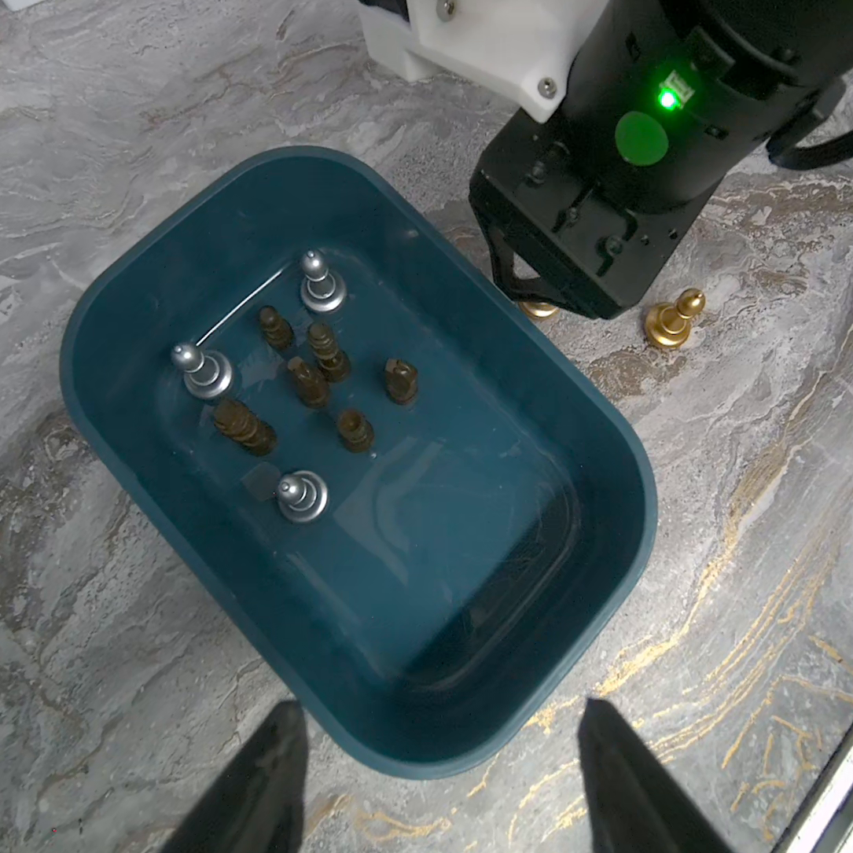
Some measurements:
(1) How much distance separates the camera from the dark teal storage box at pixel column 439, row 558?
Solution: roughly 10.4 in
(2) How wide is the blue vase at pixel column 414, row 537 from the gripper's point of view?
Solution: This photo doesn't show any blue vase.
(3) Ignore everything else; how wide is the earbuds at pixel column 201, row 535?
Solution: I can't find the earbuds in this picture.
